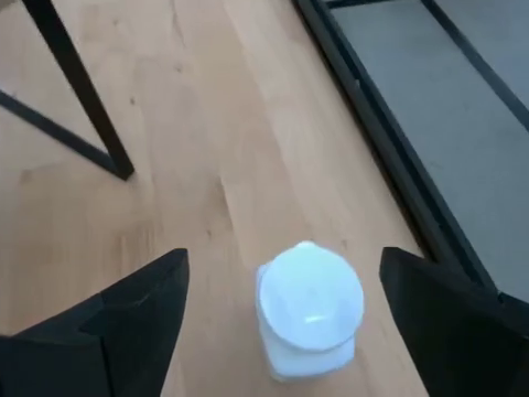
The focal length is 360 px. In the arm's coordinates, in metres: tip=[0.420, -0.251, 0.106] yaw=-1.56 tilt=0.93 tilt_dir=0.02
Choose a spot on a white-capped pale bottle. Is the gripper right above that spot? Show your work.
White-capped pale bottle: at (309, 309)
Going straight down, the gripper lands at: (277, 290)
Offset right in the picture ≈ 0.012 m
Offset up in the picture ≈ -0.007 m
Picture right, in the arm's axes = (cos(yaw), sin(yaw)) = (cos(-1.56), sin(-1.56)) = (0.011, -1.000)
Picture up, in the arm's axes = (-sin(yaw), cos(yaw)) = (1.000, 0.011)
Move = offset right × picture right + offset up × picture up = 0.012 × (0.011, -1.000) + (-0.007) × (1.000, 0.011) = (-0.007, -0.012) m
Goal = tip + move = (0.420, -0.251) + (-0.007, -0.012) = (0.413, -0.263) m
Distance to move = √((-0.007)² + (-0.012)²) = 0.014 m
Lined up (within 0.02 m)? 0.014 < 0.02, so yes
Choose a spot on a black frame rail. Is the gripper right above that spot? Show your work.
Black frame rail: at (392, 143)
Going straight down, the gripper lands at: (277, 290)
Offset right in the picture ≈ 0.089 m
Offset up in the picture ≈ 0.124 m
Picture right, in the arm's axes = (cos(yaw), sin(yaw)) = (cos(-1.56), sin(-1.56)) = (0.011, -1.000)
Picture up, in the arm's axes = (-sin(yaw), cos(yaw)) = (1.000, 0.011)
Move = offset right × picture right + offset up × picture up = 0.089 × (0.011, -1.000) + 0.124 × (1.000, 0.011) = (0.125, -0.088) m
Goal = tip + move = (0.420, -0.251) + (0.125, -0.088) = (0.545, -0.339) m
Distance to move = √(0.125² + (-0.088)²) = 0.153 m
Lined up (within 0.02 m)? 0.153 ≥ 0.02, so no
